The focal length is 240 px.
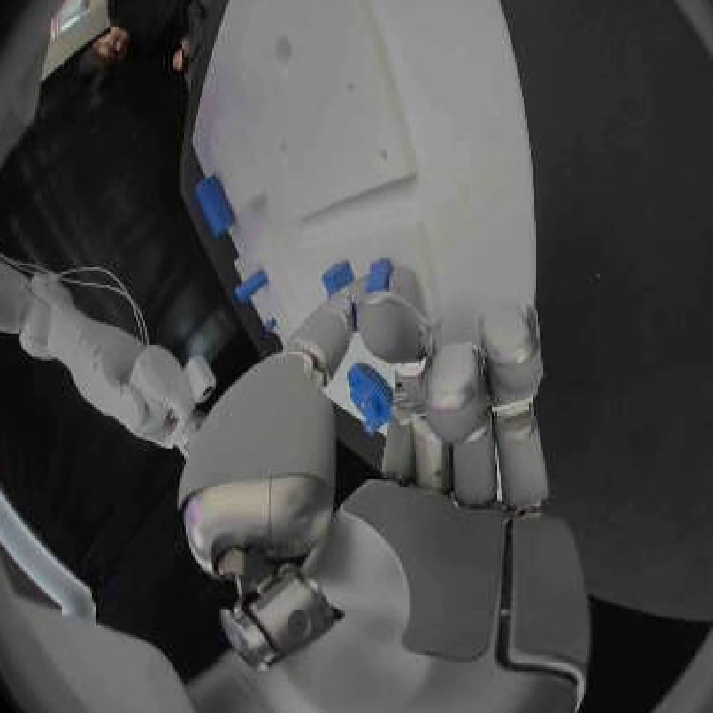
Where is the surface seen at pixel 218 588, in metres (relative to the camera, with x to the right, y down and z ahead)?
(-0.569, 0.742, 0.730)

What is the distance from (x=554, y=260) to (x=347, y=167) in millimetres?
105

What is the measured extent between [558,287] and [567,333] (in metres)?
0.020

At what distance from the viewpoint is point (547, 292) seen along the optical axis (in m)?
0.086

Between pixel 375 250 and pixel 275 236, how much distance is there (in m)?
0.138

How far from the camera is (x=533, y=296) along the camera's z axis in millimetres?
89

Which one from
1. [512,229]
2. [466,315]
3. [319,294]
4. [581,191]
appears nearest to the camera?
[581,191]

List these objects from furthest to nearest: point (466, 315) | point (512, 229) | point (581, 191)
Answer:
point (466, 315), point (512, 229), point (581, 191)

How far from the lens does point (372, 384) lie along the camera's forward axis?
219mm

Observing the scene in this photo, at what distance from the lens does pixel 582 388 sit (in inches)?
3.63

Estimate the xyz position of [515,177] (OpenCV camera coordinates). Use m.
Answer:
(0.058, -0.053, 0.069)

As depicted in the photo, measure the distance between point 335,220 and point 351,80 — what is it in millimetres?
77

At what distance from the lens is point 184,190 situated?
0.448 metres

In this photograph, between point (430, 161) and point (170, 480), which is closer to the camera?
point (430, 161)

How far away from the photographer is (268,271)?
0.256 meters

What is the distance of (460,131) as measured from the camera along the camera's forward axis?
7.3 centimetres

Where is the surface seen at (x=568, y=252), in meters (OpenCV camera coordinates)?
(0.084, -0.033, 0.071)

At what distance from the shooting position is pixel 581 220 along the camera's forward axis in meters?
0.061

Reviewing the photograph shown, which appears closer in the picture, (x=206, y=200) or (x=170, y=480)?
(x=206, y=200)

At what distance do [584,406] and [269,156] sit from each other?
0.247 metres

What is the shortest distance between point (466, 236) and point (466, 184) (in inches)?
0.75

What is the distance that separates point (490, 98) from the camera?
5.8cm

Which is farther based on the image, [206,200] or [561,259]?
[206,200]
